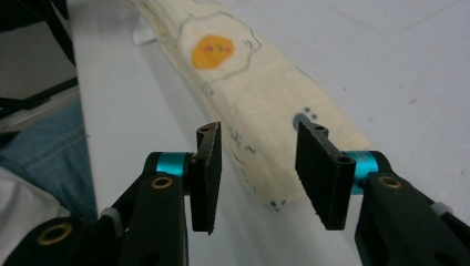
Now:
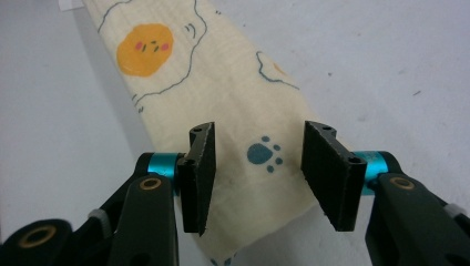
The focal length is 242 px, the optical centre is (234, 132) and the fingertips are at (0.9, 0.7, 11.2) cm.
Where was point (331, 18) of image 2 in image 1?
[345, 48]
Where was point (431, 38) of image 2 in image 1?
[424, 61]
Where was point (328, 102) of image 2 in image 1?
[343, 108]
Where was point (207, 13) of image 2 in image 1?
[260, 39]
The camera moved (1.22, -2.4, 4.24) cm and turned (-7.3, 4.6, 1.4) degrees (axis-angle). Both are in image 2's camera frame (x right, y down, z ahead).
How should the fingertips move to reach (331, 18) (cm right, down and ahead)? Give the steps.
Match in image 1: (345, 48)
Lens distortion: small
Without the rotation = (345, 48) rotated by (7.3, -4.6, -1.4) degrees = (325, 13)
Parallax in x = 325 - 331 = -6 px, too small to triangulate
Depth: about 15.6 cm
Right of the camera: about 6.3 cm
Down from the camera: about -7.5 cm
From the fingertips = (right, down, depth) - fingertips = (6.3, -7.5, 15.6) - (0.9, 0.7, 11.2) = (5.4, -8.2, 4.4) cm
Between the fingers? no
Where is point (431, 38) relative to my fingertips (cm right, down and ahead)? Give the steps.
Match in image 1: (424, 61)
Lens distortion: small
Without the rotation = (424, 61) rotated by (7.3, -4.6, -1.4) degrees = (400, 27)
Parallax in x = 400 - 431 = -31 px
Pixels from centre = 400 - 234 = 166 px
Depth = (focal length * move right - pixels from centre * move ahead) / parallax = (242 * 1.22 - 166 * 4.24) / (-31) = (295.24 - 703.84) / (-31) = -408.6 / (-31) = 13.2 cm
Right of the camera: about 10.9 cm
Down from the camera: about -5.2 cm
From the fingertips = (right, down, depth) - fingertips = (10.9, -5.2, 13.2) - (0.9, 0.7, 11.2) = (10.0, -5.9, 2.0) cm
Between the fingers? no
